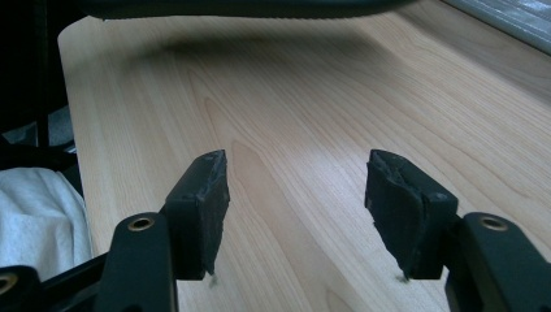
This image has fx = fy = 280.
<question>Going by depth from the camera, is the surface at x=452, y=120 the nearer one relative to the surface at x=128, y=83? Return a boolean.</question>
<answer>true</answer>
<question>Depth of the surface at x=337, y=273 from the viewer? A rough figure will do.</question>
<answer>approx. 6 in</answer>
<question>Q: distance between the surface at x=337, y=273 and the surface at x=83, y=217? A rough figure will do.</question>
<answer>approx. 8 in</answer>
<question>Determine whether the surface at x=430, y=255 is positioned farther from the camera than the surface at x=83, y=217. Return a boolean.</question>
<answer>false</answer>
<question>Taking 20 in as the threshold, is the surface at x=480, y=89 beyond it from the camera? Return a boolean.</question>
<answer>false</answer>
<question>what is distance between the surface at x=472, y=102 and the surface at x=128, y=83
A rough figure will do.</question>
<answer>approx. 12 in</answer>
